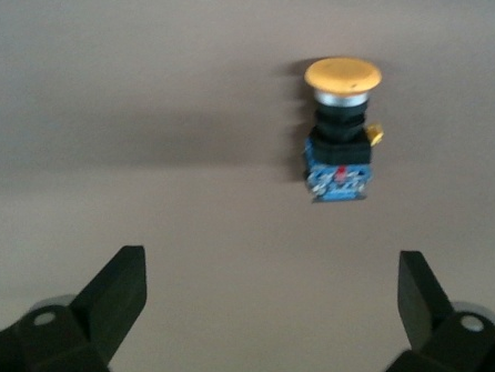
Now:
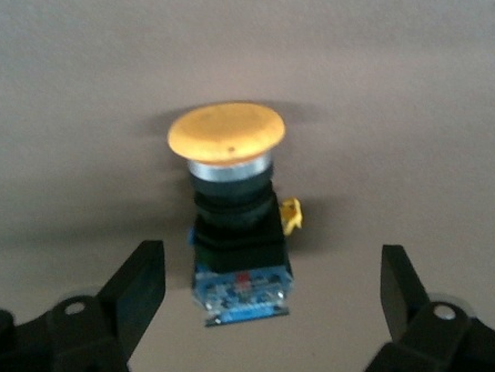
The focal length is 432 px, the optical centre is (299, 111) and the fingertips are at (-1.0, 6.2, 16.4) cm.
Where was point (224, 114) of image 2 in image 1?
[339, 64]
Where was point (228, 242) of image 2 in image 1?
[334, 146]
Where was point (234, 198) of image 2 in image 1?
[344, 118]
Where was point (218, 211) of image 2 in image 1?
[330, 126]
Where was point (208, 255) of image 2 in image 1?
[320, 154]
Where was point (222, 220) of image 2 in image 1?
[332, 132]
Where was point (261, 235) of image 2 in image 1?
[356, 144]
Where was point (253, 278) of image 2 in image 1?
[348, 171]
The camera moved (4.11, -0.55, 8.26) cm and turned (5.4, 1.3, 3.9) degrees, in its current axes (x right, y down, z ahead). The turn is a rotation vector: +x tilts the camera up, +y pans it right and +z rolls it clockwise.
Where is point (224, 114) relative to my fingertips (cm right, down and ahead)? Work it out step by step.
In image 1: (339, 64)
Lens distortion: small
With the camera's turn undone = (339, 64) rotated by (-5.4, -1.3, -3.9) degrees = (327, 103)
Disparity in x = 327 - 224 = 103 px
Pixels from centre = 327 - 299 = 28 px
Depth = (focal length * move right - pixels from centre * move ahead) / disparity = (432 * 4.11 - 28 * 8.26) / 103 = (1775.52 - 231.28) / 103 = 1544.24 / 103 = 15.0 cm
Right of the camera = (x - centre x) * depth / focal length = (224 - 299) * 15.0 / 432 = -2.6 cm
Down from the camera = (y - centre y) * depth / focal length = (114 - 111) * 15.0 / 432 = 0.1 cm
Offset = (right, down, depth) - fingertips = (-2.6, 0.1, 15.0) - (-1.0, 6.2, 16.4) = (-1.6, -6.1, -1.4) cm
Between the fingers? no
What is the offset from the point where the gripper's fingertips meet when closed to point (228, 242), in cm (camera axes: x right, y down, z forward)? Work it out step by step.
In image 1: (334, 146)
Lens distortion: small
With the camera's turn undone = (334, 146) rotated by (-5.4, -1.3, -3.9) degrees = (328, 185)
Disparity in x = 328 - 228 = 100 px
Pixels from centre = 328 - 299 = 29 px
Depth = (focal length * move right - pixels from centre * move ahead) / disparity = (432 * 4.11 - 29 * 8.26) / 100 = (1775.52 - 239.54) / 100 = 1535.98 / 100 = 15.4 cm
Right of the camera = (x - centre x) * depth / focal length = (228 - 299) * 15.4 / 432 = -2.5 cm
Down from the camera = (y - centre y) * depth / focal length = (242 - 111) * 15.4 / 432 = 4.7 cm
Offset = (right, down, depth) - fingertips = (-2.5, 4.7, 15.4) - (-1.0, 6.2, 16.4) = (-1.5, -1.5, -1.0) cm
Between the fingers? maybe
